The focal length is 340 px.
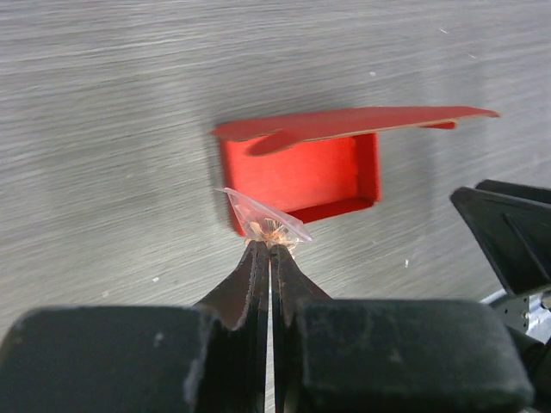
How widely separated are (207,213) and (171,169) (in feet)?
0.137

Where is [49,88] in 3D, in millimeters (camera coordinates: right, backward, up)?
(-137, -202, 73)

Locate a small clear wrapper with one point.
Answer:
(263, 216)

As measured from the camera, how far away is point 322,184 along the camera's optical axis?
0.967 ft

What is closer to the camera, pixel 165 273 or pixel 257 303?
pixel 257 303

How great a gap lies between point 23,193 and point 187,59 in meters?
0.135

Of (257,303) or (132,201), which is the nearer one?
(257,303)

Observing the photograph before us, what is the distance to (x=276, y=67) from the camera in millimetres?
260

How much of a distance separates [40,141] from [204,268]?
0.451ft

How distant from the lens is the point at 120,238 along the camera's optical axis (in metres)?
0.234

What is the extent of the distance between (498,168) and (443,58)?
0.507 feet

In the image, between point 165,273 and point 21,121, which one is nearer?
point 21,121

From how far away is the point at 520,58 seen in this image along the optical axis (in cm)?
37.7

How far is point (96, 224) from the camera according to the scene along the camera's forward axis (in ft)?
0.742

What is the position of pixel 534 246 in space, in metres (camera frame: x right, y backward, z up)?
(0.163, -0.212, -0.024)

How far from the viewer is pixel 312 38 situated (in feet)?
0.878

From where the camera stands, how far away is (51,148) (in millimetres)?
208

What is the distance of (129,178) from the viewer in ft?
0.754
